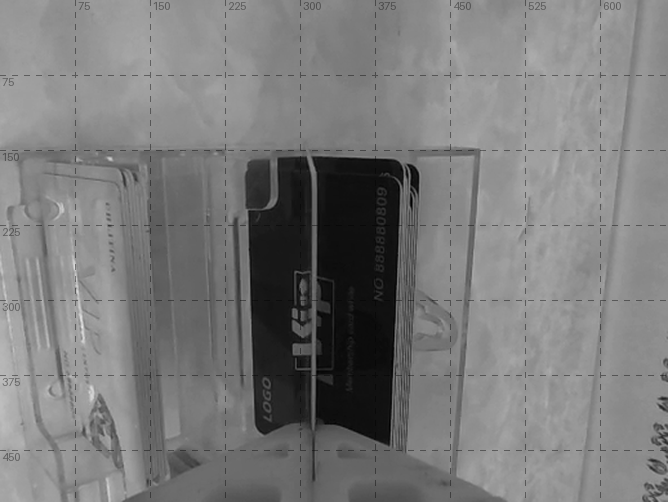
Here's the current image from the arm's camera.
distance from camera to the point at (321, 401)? around 13.5 centimeters
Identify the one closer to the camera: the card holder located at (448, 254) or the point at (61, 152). the point at (61, 152)
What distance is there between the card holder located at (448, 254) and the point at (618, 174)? around 20.0 centimeters
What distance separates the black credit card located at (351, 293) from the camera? around 12.4 centimeters
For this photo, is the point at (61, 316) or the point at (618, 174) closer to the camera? the point at (61, 316)
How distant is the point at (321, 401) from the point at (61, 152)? around 11.2 centimeters
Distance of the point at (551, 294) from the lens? around 35.8 centimeters
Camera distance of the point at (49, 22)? around 15.0 centimeters
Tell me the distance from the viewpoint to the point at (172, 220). around 18.0 centimeters
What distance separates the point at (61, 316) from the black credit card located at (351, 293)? around 9.7 centimeters
